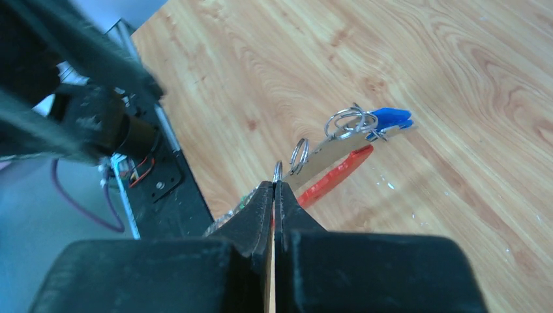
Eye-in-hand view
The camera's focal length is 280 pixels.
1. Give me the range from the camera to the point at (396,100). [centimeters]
33.1 cm
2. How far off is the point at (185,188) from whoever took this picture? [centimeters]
41.0 cm
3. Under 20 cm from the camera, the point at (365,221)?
No
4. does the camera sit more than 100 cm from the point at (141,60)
No
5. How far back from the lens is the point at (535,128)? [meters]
0.273 m
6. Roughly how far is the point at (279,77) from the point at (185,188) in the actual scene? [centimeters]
21.1 cm
